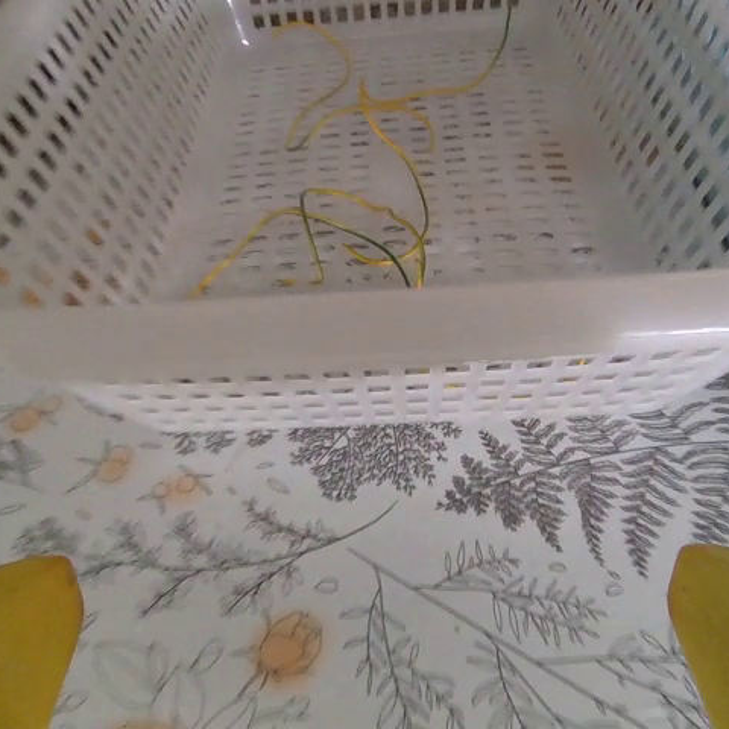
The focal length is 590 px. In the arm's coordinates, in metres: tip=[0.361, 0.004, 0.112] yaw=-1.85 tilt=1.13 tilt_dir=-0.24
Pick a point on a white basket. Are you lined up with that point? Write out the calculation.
White basket: at (328, 325)
Going straight down, the gripper lands at: (398, 691)
Gap right in the picture: about -0.007 m
Gap up in the picture: about 0.042 m
Picture right, in the arm's axes = (cos(yaw), sin(yaw)) = (cos(-1.85), sin(-1.85)) = (-0.276, -0.961)
Picture up, in the arm's axes = (-sin(yaw), cos(yaw)) = (0.961, -0.276)
Move = gap right * picture right + gap up * picture up = -0.007 * (-0.276, -0.961) + 0.042 * (0.961, -0.276) = (0.042, -0.005) m
New position = tip + move = (0.361, 0.004) + (0.042, -0.005) = (0.403, -0.001) m
Distance to move = sqrt(0.042^2 + (-0.005)^2) = 0.042 m
Lined up (within 0.02 m)? 0.042 >= 0.02, so no
